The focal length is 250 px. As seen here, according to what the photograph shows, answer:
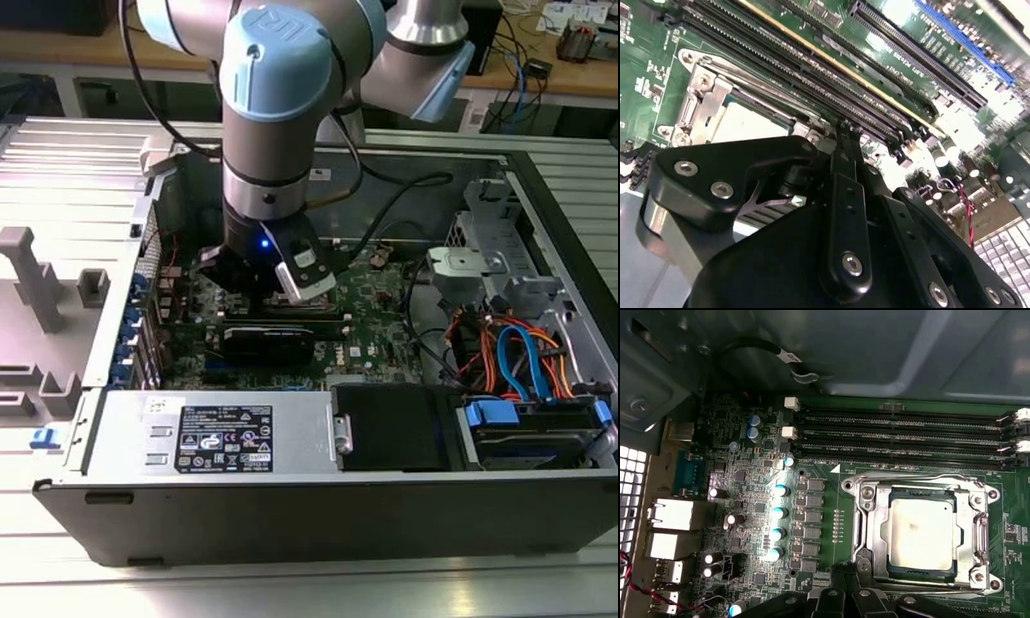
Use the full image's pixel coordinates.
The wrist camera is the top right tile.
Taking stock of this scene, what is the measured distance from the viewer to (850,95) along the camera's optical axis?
142 mm

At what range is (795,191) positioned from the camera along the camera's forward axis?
11.2 cm

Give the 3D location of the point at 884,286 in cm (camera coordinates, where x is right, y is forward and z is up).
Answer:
(1.7, 7.0, -3.7)

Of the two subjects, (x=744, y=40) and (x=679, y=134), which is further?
(x=679, y=134)

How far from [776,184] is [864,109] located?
6.9 cm

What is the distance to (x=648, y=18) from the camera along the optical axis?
10.6 centimetres

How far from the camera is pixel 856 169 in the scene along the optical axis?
0.417 feet

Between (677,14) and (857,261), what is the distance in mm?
126

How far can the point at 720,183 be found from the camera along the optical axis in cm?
7.4

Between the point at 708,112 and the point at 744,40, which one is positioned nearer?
the point at 744,40

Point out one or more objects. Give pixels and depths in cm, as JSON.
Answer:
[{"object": "cover", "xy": [703, 96], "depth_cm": 14.1}, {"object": "cpu", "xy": [748, 121], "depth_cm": 14.9}]

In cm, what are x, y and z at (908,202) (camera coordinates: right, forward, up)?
(3.8, 11.5, -2.3)

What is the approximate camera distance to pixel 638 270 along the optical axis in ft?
0.525

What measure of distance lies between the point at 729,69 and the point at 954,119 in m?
0.134

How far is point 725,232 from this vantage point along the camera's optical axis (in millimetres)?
74

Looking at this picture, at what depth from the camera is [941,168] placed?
0.580 feet

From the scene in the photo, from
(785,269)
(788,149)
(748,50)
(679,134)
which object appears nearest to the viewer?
(785,269)

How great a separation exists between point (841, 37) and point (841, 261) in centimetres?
10.5
